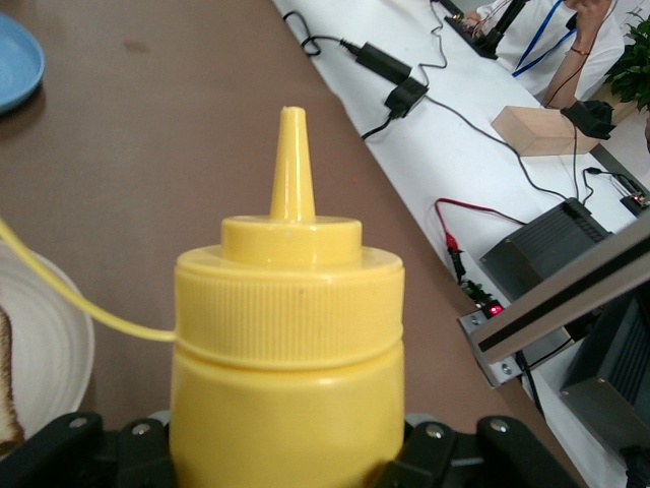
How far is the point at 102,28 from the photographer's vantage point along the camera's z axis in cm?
51.8

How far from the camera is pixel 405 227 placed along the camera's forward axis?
20.01 inches

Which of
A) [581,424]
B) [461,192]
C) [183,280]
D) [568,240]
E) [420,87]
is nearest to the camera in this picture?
[183,280]

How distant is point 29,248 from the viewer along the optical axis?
314 millimetres

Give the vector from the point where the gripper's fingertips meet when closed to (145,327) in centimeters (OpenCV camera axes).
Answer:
(-13.4, 0.6, 14.8)

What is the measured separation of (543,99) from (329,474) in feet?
4.750

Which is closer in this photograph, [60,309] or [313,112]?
[60,309]

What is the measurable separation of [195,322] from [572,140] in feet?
3.132

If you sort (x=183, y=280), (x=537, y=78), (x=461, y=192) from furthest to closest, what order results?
(x=537, y=78)
(x=461, y=192)
(x=183, y=280)

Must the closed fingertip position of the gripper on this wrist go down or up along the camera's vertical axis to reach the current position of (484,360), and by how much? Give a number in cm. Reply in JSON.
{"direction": "down", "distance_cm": 6.1}

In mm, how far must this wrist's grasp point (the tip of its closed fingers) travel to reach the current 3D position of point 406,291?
295

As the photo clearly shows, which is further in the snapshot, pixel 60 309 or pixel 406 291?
pixel 406 291

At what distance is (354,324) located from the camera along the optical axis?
3.34 inches

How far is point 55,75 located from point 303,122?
1.557 feet

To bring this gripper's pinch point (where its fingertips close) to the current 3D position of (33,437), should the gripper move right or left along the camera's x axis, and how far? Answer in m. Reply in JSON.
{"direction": "left", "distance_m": 0.061}

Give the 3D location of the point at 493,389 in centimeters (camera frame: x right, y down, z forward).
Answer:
(17.2, 14.9, 40.5)

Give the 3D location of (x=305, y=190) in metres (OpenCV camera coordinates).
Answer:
(-0.006, -0.014, 0.100)

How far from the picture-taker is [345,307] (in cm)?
8.3

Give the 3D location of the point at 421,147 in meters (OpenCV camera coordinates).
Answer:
(0.157, -0.163, 0.654)

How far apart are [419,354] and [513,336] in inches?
3.63

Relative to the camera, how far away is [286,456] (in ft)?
0.268

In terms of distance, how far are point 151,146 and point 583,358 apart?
0.544 meters

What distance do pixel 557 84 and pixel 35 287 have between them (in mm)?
1417

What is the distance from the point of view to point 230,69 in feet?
1.887

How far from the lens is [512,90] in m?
1.004

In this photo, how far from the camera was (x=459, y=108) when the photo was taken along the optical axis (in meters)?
0.811
